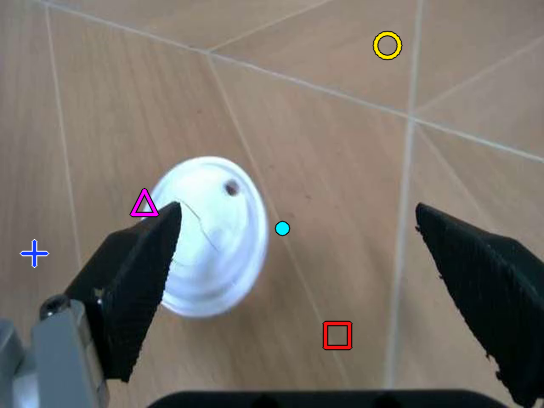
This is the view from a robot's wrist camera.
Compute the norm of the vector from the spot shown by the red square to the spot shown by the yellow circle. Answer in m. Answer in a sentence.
A string stretched from the spot shown by the red square to the spot shown by the yellow circle would measure 0.245 meters.
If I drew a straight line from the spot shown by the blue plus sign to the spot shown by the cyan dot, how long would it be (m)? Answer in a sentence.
The distance separating the spot shown by the blue plus sign and the spot shown by the cyan dot is roughly 0.204 meters.
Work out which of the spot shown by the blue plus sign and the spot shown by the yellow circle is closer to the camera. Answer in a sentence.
Of the two, the spot shown by the blue plus sign and the spot shown by the yellow circle, the one nearest the camera is the spot shown by the blue plus sign.
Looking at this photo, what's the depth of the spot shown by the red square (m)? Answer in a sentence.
Measured from the camera, the spot shown by the red square is 0.198 meters away.
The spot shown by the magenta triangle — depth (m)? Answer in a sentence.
From the look of it, the spot shown by the magenta triangle is 0.235 meters from the camera.
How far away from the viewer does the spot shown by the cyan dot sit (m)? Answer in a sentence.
The range from the camera to the spot shown by the cyan dot is 0.226 meters.
